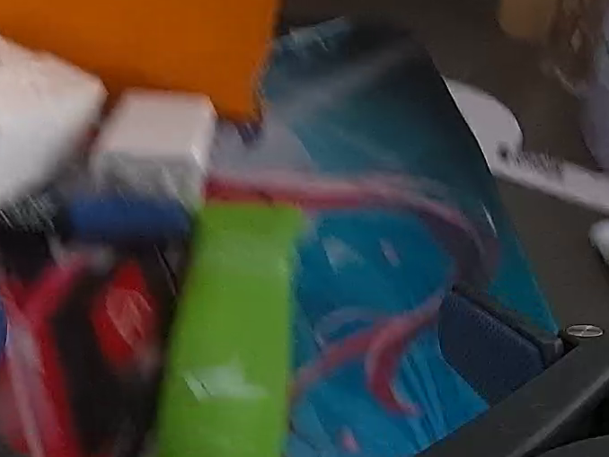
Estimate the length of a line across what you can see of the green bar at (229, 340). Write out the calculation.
True size ≈ 3.5 cm
Edge pixels: (171, 334), (293, 347)
Size in pixels = √((293 − 171)² + (347 − 334)²) = 123 px
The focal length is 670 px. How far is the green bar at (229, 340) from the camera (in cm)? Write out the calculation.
Distance = focal length × true size / size in pixels = 670 × 3.5 / 123 = 19.1 cm
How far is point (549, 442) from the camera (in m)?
0.063
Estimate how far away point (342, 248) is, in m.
0.236
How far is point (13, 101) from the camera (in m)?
0.207
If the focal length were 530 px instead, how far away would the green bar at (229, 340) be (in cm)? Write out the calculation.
Distance = focal length × true size / size in pixels = 530 × 3.5 / 123 = 15.1 cm
